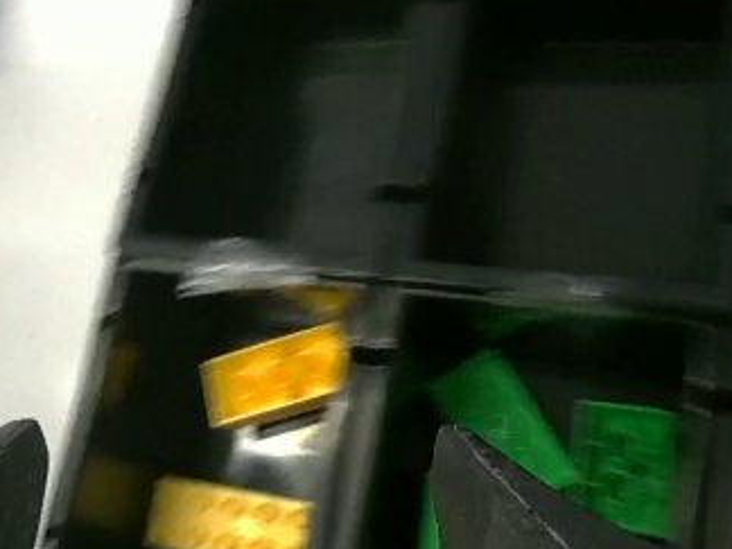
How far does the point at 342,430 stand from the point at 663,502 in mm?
122

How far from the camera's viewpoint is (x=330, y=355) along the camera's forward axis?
0.387 meters

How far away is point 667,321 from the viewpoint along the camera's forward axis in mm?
301

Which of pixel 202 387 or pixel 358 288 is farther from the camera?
pixel 202 387

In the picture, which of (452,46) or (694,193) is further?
(694,193)

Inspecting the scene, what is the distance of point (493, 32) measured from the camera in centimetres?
41.3

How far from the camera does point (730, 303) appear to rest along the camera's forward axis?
29.5 centimetres

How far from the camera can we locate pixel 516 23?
0.426 m

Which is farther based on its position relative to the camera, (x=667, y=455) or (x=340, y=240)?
(x=340, y=240)

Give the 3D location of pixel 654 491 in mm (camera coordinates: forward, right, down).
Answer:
(339, 107, 81)

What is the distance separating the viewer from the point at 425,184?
33.8 cm

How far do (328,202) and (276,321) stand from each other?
66 mm

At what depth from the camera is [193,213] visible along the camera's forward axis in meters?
0.406

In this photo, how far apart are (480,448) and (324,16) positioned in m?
0.356

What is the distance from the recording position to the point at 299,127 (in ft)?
1.484

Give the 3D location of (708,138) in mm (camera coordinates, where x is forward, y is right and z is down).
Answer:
(399, 144, -57)

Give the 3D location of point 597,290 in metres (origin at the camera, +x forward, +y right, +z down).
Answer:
(0.308, 0.077, 0.006)

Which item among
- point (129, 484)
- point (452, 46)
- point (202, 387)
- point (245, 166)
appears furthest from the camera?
point (245, 166)

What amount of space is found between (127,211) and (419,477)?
0.539ft

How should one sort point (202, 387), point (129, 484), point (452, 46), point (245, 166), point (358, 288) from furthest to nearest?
point (245, 166) → point (202, 387) → point (129, 484) → point (452, 46) → point (358, 288)

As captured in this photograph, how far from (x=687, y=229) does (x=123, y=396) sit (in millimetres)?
249

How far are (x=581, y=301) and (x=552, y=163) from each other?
0.399ft

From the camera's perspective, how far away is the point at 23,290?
18.43 inches
